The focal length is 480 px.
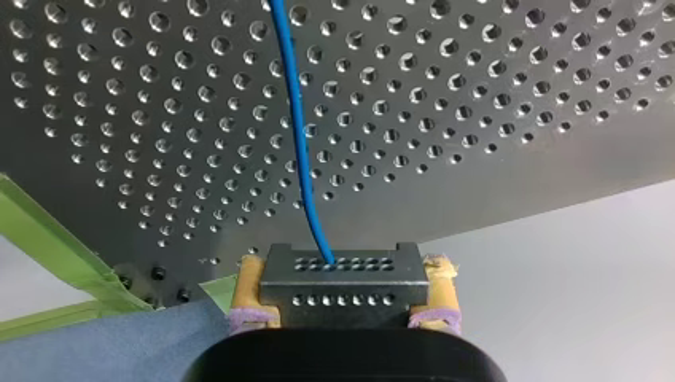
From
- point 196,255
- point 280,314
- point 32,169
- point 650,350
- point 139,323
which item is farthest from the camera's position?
point 650,350

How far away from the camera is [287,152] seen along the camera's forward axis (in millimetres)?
273

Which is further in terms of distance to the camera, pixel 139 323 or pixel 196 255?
pixel 139 323

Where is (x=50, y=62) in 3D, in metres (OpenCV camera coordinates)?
(-0.139, -0.068, 0.232)

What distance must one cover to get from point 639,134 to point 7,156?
0.356 m

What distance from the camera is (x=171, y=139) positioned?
10.40 inches

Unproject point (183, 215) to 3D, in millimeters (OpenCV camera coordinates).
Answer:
(-100, 7, 307)

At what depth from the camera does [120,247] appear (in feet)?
1.075

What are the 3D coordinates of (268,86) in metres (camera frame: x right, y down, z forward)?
(-0.036, -0.060, 0.245)

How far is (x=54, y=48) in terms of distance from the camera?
22.5cm

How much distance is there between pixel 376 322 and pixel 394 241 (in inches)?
8.52

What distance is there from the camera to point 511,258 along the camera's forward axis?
364 mm

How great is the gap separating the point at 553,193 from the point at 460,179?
2.46 inches

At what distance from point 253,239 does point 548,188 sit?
0.193m

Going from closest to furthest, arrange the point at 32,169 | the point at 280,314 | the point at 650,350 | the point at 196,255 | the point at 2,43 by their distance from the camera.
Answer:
1. the point at 280,314
2. the point at 2,43
3. the point at 32,169
4. the point at 196,255
5. the point at 650,350

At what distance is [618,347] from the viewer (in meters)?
0.476

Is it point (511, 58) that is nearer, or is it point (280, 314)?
point (280, 314)

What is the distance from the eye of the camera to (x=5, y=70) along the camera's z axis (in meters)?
0.232

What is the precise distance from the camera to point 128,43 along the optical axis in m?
0.225

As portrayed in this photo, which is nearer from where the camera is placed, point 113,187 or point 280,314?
point 280,314

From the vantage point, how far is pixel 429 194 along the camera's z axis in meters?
0.301

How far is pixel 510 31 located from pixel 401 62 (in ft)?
0.170

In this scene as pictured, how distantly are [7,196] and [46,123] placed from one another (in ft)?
0.232
